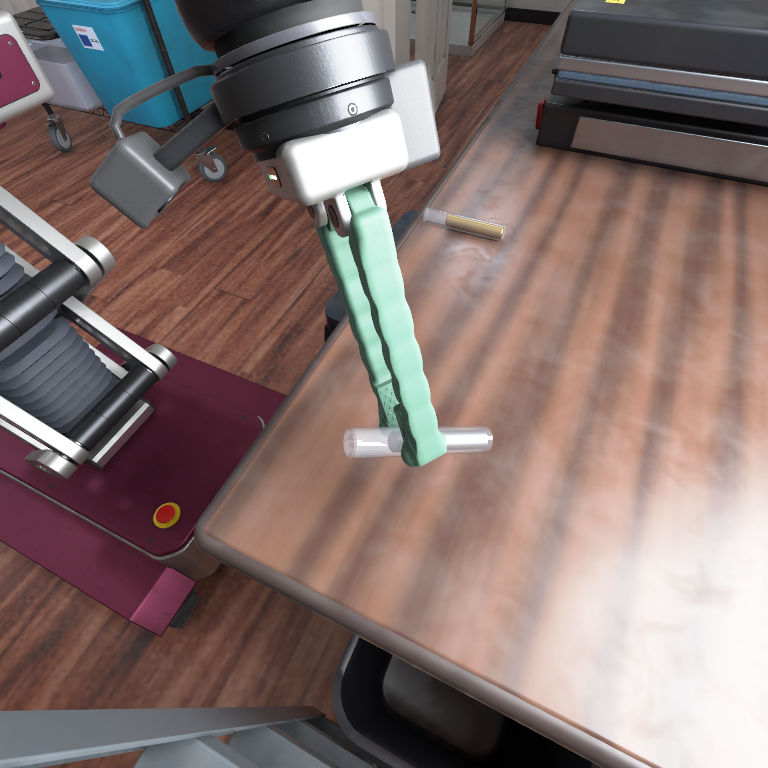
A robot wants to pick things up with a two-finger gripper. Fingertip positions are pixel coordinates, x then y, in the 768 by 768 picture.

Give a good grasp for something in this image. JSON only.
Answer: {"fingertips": [[464, 244], [483, 219]]}

